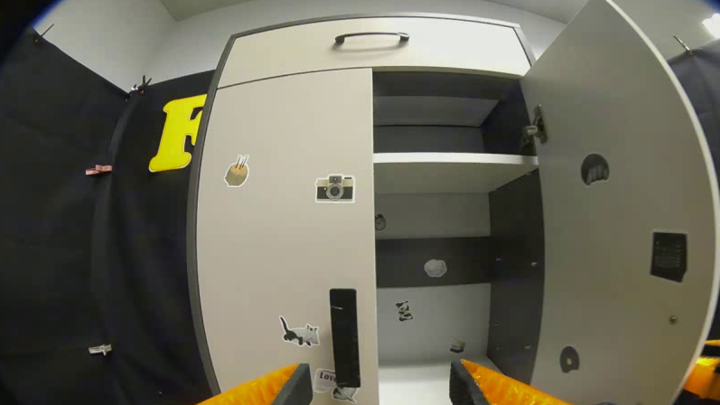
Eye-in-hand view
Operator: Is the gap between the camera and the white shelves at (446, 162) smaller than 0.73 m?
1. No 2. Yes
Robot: 2.
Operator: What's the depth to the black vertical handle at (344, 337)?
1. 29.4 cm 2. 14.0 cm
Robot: 1.
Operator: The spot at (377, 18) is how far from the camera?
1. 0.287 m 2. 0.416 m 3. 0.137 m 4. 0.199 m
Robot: 2.
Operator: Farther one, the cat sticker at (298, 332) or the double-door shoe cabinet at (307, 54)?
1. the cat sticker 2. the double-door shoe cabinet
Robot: 2.
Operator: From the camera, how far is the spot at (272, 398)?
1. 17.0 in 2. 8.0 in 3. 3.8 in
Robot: 3.
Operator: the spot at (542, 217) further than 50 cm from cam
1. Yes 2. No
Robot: 2.
